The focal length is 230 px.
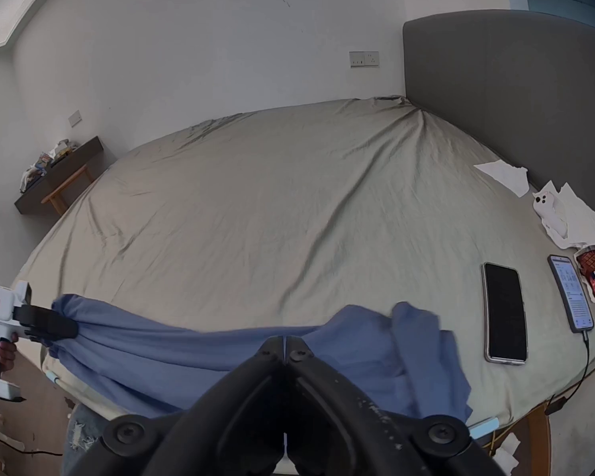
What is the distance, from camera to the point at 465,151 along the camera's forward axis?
0.551 meters

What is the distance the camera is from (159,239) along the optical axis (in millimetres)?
441

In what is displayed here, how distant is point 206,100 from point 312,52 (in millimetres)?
711

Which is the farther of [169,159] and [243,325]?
[169,159]

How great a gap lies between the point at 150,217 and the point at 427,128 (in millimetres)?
977

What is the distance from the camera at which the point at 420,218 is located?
376 mm

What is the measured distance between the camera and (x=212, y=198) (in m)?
0.528

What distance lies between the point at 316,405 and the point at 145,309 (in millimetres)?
366

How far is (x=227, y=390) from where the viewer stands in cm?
6.0

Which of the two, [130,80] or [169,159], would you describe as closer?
[169,159]

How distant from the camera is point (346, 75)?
1.090 m

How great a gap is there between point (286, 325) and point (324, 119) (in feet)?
2.909

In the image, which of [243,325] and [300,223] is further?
[300,223]

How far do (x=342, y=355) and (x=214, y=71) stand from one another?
1.500 metres

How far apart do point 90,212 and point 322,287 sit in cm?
96.8

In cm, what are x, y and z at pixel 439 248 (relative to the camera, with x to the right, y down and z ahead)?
(23.1, 1.7, 32.2)

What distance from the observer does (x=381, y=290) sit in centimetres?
29.1

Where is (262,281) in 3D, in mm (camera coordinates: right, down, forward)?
(-52, 65, 330)

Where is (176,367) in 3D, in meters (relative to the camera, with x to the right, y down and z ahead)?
(-0.150, 0.161, 0.225)

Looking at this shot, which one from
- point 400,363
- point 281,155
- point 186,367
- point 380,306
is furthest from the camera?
point 281,155

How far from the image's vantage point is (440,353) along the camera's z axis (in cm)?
20.0

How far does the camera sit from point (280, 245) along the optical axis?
378 millimetres

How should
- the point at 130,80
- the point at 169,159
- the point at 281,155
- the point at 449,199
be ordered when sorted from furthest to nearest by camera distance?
the point at 130,80 → the point at 169,159 → the point at 281,155 → the point at 449,199
